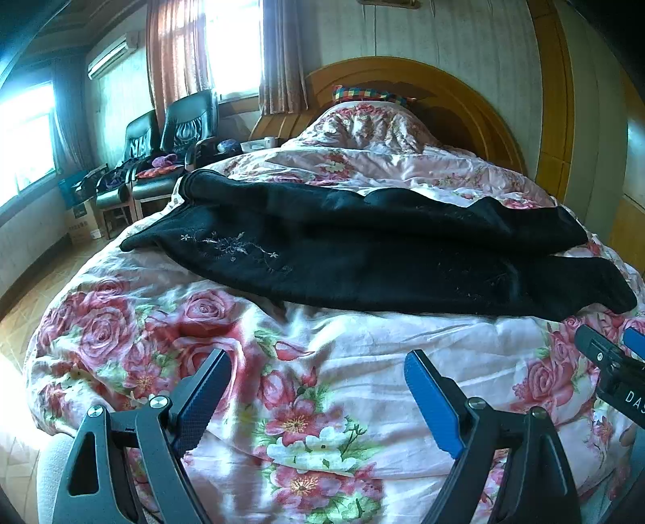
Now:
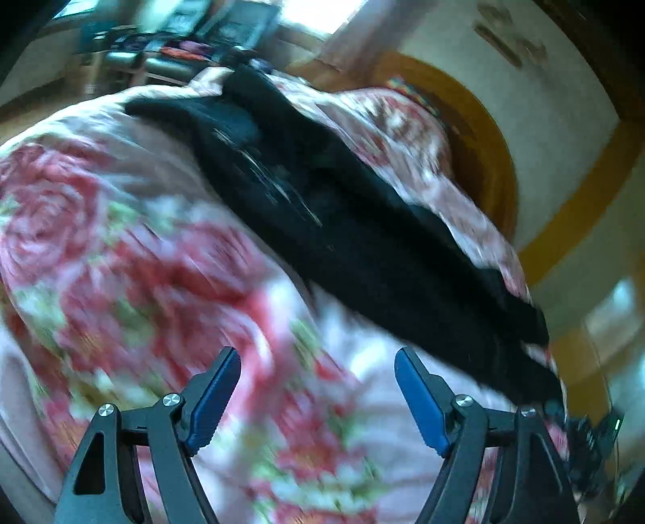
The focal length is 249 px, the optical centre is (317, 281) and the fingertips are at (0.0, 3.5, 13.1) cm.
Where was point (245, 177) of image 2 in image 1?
[209, 256]
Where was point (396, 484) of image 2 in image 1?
[387, 440]
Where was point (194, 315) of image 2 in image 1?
[199, 348]
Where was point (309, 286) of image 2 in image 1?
[280, 304]
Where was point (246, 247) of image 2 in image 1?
[222, 298]
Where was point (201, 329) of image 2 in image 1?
[204, 354]
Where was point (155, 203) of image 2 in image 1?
[163, 296]
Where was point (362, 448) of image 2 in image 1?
[336, 408]
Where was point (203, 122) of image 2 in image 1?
[169, 237]
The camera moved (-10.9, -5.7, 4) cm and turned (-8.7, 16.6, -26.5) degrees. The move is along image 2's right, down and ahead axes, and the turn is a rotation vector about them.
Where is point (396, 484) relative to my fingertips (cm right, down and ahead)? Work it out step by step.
Match in image 1: (387, 440)
Lens distortion: too large to triangulate
Depth by eye ≈ 13.6 cm
Right of the camera ≈ 6.1 cm
Down from the camera ≈ 15.6 cm
From the fingertips = (right, down, depth) - fingertips = (6.1, 15.6, 13.6) - (0.0, 3.5, 13.1) = (6.1, 12.1, 0.5) cm
Between the fingers? no
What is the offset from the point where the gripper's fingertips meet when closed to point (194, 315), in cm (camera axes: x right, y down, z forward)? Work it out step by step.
Match in image 1: (199, 348)
Lens distortion: too large to triangulate
Depth by eye ≈ 13.9 cm
Right of the camera ≈ -7.6 cm
Down from the camera ≈ 2.1 cm
From the fingertips = (right, down, depth) - fingertips = (-7.6, 2.1, 13.9) - (0.0, 3.5, 13.1) = (-7.6, -1.4, 0.8) cm
Between the fingers? no
